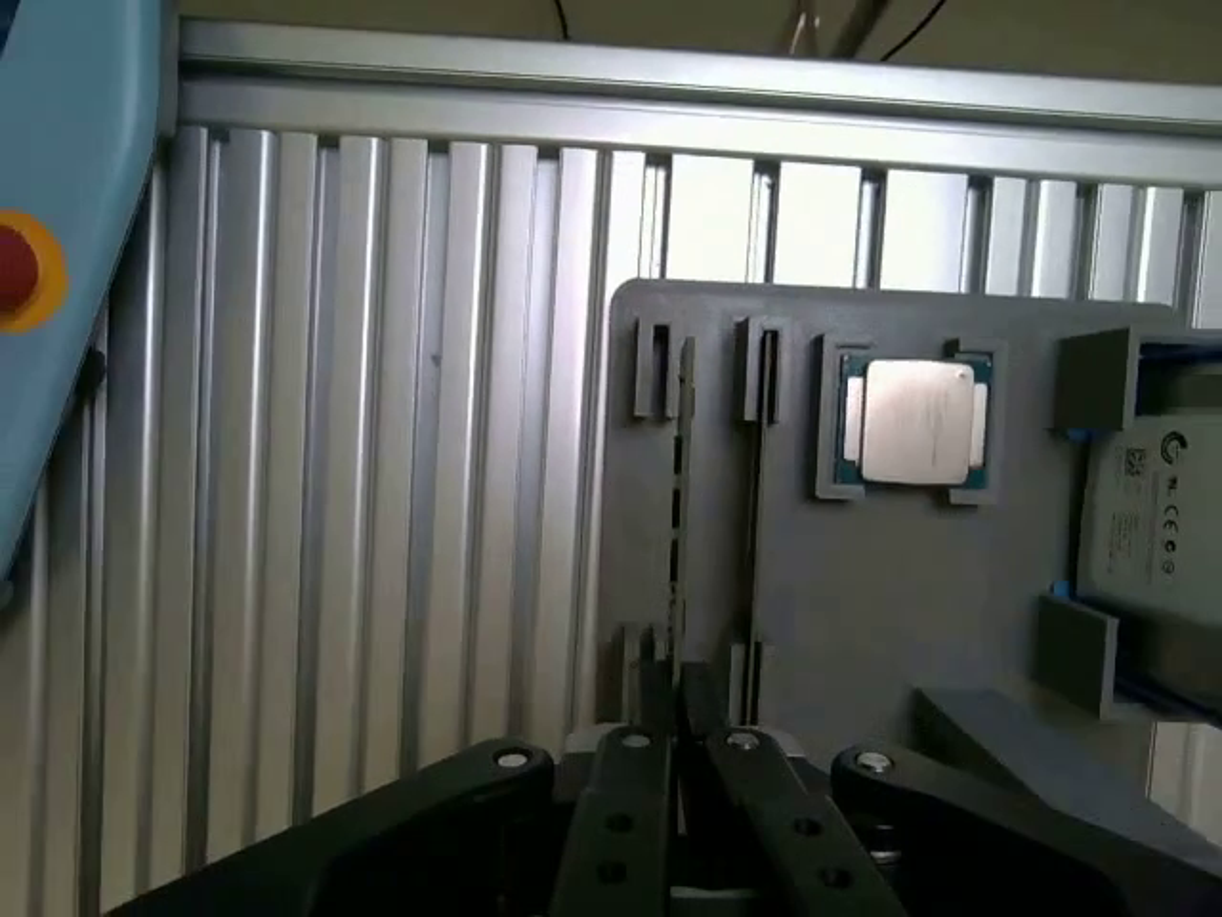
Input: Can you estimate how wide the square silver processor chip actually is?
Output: approximately 38 millimeters
